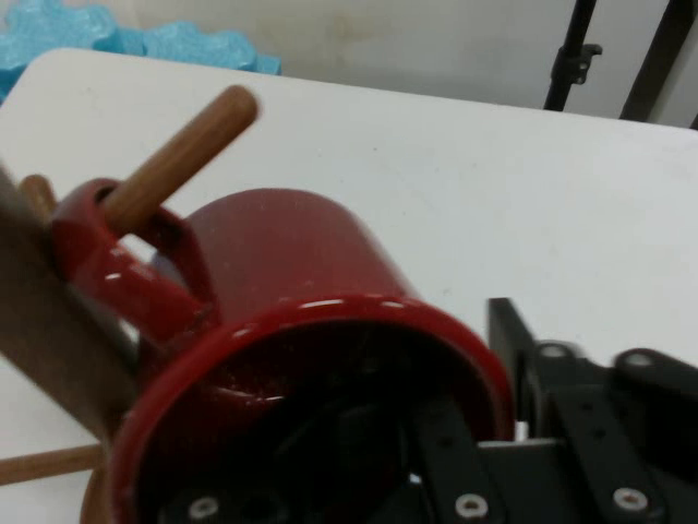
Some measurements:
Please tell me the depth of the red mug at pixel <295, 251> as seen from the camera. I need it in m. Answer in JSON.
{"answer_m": 0.162}
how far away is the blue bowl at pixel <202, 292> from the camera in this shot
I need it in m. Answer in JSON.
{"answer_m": null}
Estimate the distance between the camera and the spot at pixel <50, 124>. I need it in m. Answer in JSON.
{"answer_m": 0.546}
